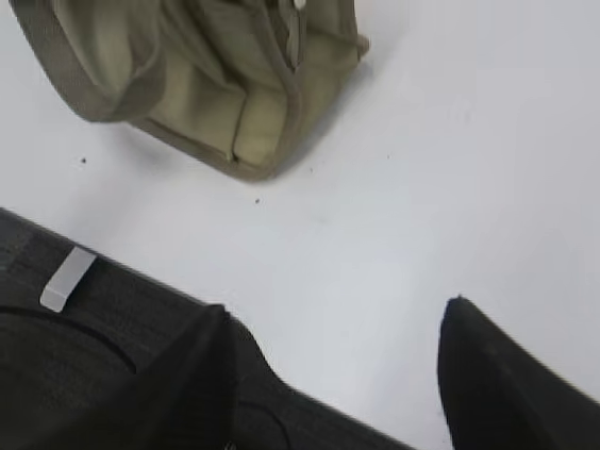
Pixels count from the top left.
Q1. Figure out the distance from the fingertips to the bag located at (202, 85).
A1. 0.271 m.

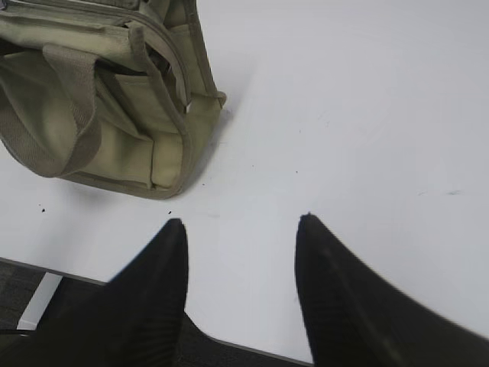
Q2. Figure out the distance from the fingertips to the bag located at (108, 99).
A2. 0.229 m.

